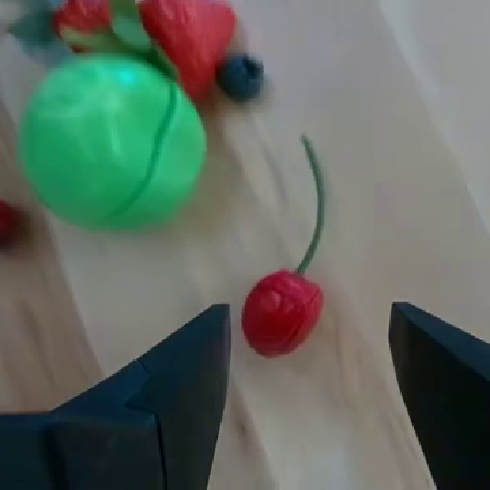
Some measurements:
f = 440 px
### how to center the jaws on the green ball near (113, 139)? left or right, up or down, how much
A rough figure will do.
Translate 5 centimeters left and 4 centimeters up.

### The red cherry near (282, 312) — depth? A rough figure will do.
Around 12 centimeters.

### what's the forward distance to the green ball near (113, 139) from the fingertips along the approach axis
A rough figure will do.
2 centimeters forward.

